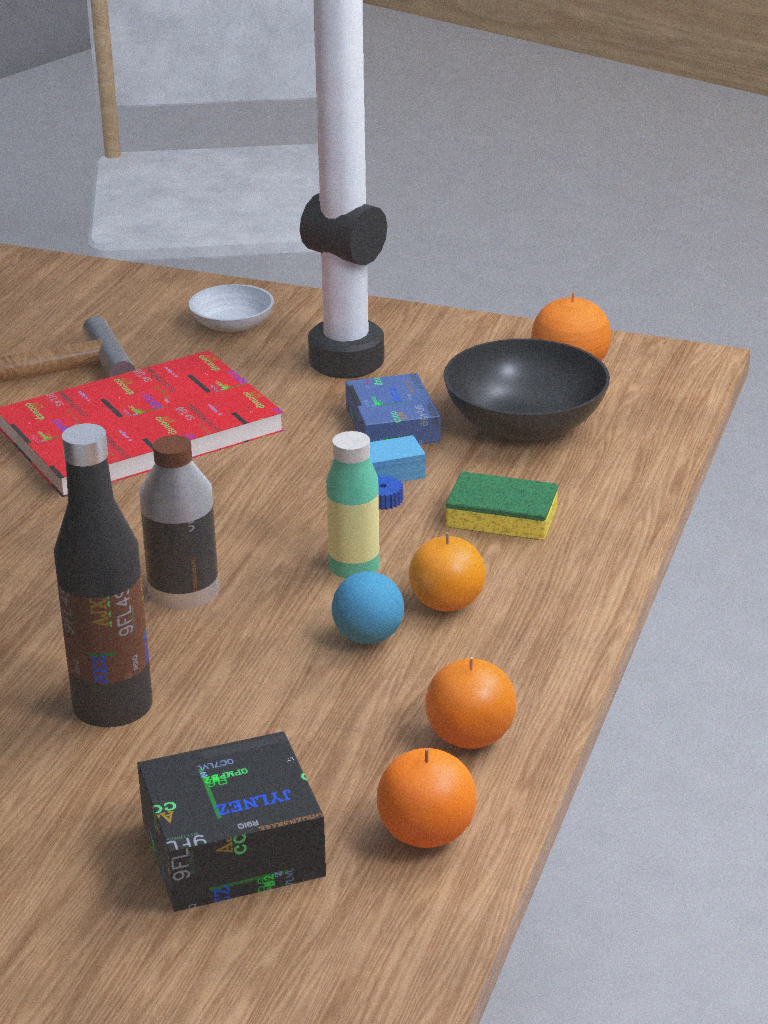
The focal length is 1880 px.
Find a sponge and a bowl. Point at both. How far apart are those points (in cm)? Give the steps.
Sponge: at (501, 505), depth ≈ 160.2 cm
Bowl: at (231, 307), depth ≈ 199.1 cm
Gap across the image ≈ 33.6 cm
Depth gap = 199.1 - 160.2 = 38.9 cm
Straight-line distance = √(gap across the image² + depth gap²) = √(33.6² + 38.9²) = 51.4 cm
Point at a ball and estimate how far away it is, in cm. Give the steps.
Location: (367, 607)
Opposite edges: (367, 571), (367, 643)
Apparent size = 643 - 571 = 72 px
Actual size ≈ 5.6 cm
Depth = focal length × actual size / apparent size = 1880 × 5.6 / 72 = 146.2 cm
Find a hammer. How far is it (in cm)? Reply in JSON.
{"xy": [71, 355], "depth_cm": 186.7}
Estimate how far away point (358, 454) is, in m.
1.501
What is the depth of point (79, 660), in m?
1.362
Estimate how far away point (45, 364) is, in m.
1.859
